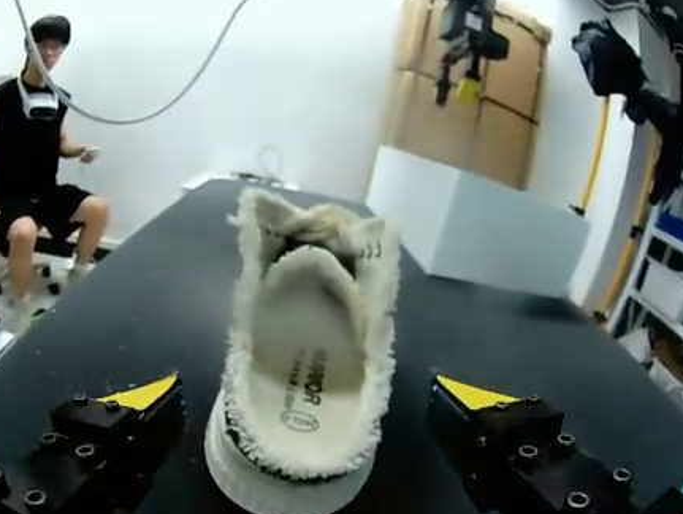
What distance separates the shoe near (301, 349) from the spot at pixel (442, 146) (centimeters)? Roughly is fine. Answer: 147
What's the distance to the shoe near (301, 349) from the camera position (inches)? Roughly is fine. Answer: 7
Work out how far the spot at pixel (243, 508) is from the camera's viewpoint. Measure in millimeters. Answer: 107
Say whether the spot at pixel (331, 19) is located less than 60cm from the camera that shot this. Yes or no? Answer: No.
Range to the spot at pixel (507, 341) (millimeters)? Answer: 307
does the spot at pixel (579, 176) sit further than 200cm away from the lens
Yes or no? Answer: No.
